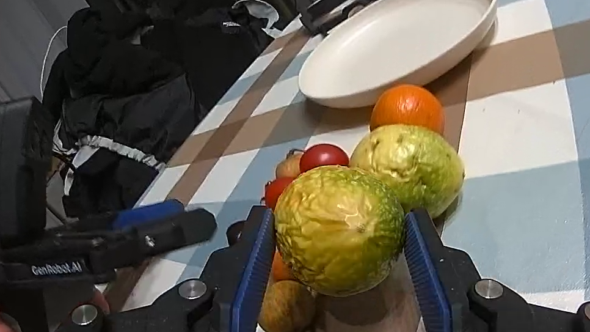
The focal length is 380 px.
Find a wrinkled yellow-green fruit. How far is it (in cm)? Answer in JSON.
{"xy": [336, 218], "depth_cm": 10.3}
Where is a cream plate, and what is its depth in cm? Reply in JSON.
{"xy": [411, 36], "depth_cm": 34.3}
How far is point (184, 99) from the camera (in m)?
0.77
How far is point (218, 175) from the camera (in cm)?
35.1
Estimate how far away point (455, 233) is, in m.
0.16
